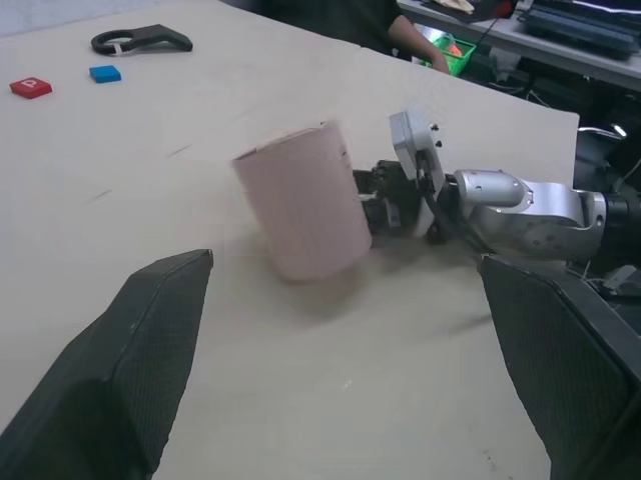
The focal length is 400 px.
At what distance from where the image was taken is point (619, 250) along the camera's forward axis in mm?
302

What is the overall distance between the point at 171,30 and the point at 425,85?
39.9 centimetres

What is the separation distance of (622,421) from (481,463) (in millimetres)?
188

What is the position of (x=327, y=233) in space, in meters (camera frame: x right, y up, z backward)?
(0.004, 0.005, -0.256)

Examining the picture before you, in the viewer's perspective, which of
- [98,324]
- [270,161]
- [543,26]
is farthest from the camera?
[543,26]

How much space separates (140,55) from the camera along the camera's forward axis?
569 mm

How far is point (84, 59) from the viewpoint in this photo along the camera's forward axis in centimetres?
53.9

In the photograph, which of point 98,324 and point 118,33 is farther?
point 118,33

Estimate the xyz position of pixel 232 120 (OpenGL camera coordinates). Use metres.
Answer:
(-0.103, 0.142, -0.462)

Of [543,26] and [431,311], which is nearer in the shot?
[431,311]

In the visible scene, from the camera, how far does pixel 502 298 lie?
0.090 meters

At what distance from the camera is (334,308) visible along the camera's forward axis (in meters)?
0.278

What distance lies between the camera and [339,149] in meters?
0.252

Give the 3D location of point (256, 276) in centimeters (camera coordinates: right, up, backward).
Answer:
(-4.7, -2.6, -29.1)

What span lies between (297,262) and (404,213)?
9.6 cm

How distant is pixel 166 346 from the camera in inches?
2.78

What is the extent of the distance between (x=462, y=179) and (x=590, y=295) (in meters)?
0.237

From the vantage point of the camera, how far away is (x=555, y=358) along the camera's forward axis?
70 millimetres

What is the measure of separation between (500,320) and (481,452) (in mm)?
168

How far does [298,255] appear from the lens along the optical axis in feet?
0.863

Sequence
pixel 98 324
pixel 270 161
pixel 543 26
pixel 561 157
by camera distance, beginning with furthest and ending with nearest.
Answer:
pixel 543 26 > pixel 561 157 > pixel 270 161 > pixel 98 324

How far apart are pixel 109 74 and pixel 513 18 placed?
3.493 ft

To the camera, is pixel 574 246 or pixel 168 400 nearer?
pixel 168 400
